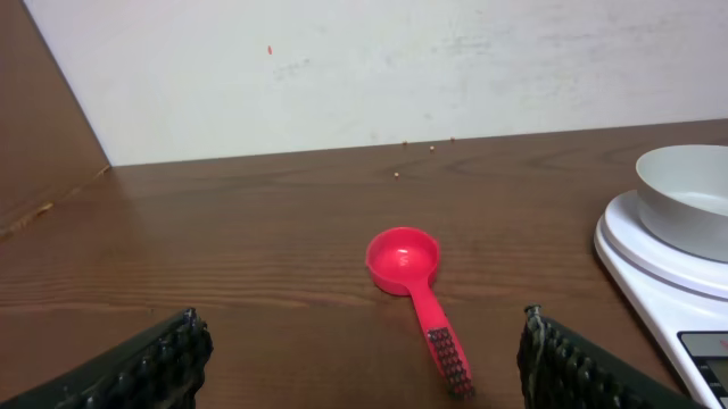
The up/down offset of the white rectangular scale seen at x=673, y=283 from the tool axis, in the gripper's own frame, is 96 mm down.
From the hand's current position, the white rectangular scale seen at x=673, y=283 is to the right.
